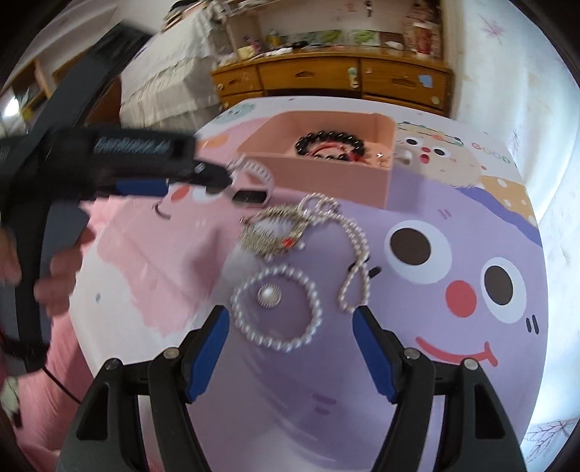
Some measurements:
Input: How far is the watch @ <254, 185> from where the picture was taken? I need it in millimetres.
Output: Around 266 millimetres.
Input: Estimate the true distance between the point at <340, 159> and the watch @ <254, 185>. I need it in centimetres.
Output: About 11.1 centimetres, straight-line.
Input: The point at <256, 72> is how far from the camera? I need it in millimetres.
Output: The point at <256, 72> sits about 811 millimetres away.
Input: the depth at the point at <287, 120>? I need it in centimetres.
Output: Depth: 29.3 centimetres.
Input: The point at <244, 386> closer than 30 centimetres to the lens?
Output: Yes
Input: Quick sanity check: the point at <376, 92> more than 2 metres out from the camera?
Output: No
